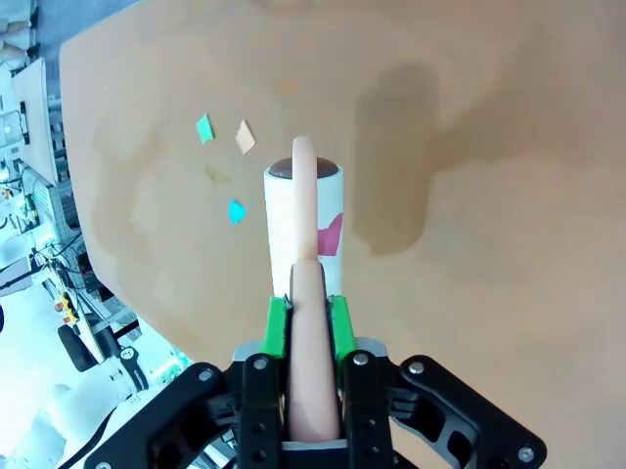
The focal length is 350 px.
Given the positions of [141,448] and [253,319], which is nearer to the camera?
[141,448]

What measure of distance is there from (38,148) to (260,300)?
5.680 feet

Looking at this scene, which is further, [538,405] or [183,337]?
[183,337]

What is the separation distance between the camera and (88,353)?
2.330m

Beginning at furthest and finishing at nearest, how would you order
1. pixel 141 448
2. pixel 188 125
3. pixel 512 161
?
pixel 188 125 → pixel 512 161 → pixel 141 448

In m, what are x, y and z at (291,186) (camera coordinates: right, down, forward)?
(-0.010, -0.026, 0.162)

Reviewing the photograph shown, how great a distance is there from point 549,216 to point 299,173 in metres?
0.168

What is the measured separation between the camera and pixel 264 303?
40.2 centimetres

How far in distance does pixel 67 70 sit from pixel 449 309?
2.644 ft

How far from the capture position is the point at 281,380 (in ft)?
0.369

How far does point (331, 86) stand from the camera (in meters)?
0.257

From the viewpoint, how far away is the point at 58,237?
143.4 centimetres

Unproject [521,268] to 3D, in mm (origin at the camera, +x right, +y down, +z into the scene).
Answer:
(148, 19, 220)

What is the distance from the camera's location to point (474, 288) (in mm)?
247

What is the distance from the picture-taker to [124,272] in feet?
2.146

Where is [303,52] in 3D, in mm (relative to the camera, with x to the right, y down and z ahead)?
(-8, -154, 259)

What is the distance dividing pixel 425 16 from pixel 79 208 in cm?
83.0

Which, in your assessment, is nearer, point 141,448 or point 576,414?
point 141,448

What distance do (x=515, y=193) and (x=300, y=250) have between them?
0.494 feet

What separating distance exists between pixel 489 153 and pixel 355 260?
0.145 meters

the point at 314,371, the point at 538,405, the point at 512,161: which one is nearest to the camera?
the point at 314,371

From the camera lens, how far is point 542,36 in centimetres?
15.7

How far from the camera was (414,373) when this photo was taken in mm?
102
